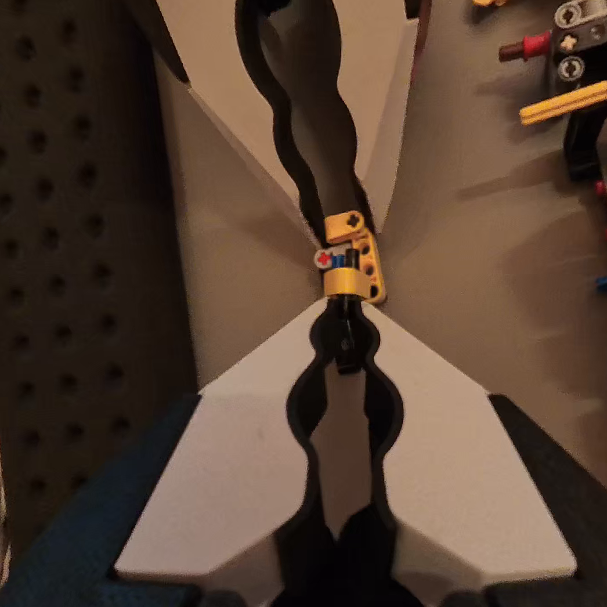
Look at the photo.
Range to the surface at (516,429)? Answer: 3.2in
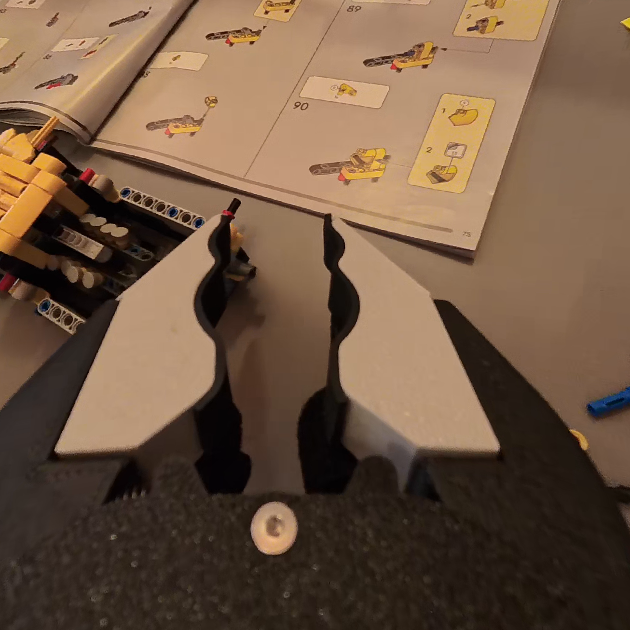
Range to the surface at (97,500)? Answer: 2.3in
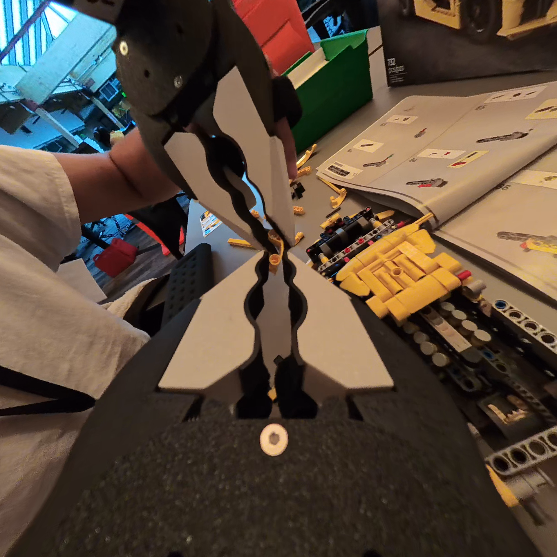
Range to the surface at (343,43)? Answer: 18.3in
